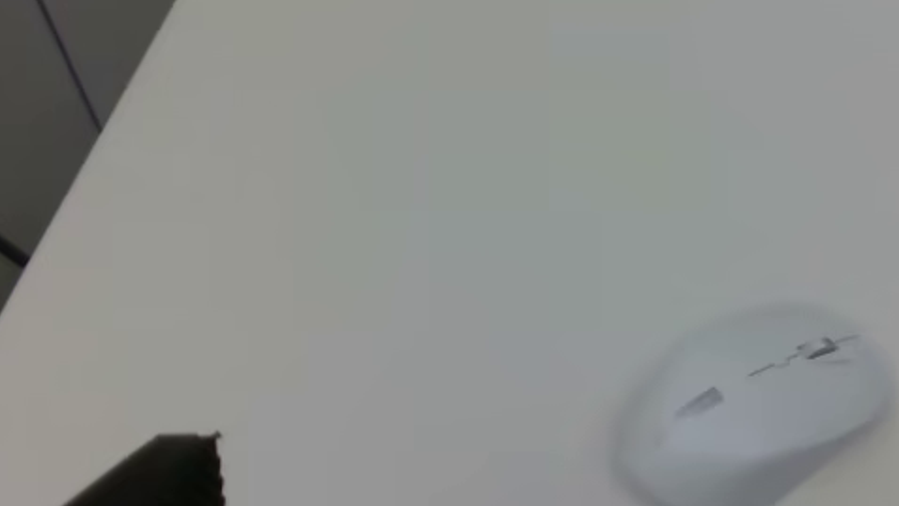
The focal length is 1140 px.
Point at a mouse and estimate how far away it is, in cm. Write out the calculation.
Position in the image: (757, 412)
Endpoints: (688, 335), (802, 479)
Size in the image = sqrt((802 - 688)^2 + (479 - 335)^2) = 184 px
Actual size ≈ 6.5 cm
Depth = focal length * actual size / size in the image = 1140 * 6.5 / 184 = 40.3 cm
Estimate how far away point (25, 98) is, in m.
0.919
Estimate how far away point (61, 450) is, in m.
0.388
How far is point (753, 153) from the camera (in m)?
0.483
